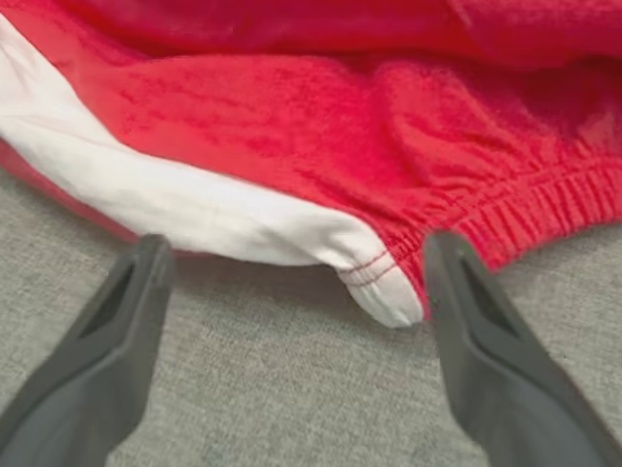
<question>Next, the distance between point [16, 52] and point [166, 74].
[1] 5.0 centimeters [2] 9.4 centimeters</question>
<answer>1</answer>
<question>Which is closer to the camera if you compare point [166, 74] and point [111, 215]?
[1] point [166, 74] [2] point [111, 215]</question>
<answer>2</answer>
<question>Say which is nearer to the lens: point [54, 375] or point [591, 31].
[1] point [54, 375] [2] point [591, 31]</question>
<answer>1</answer>
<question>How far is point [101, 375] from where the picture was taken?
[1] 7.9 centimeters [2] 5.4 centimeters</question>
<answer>1</answer>
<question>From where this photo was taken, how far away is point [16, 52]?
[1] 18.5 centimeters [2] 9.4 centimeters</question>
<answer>1</answer>
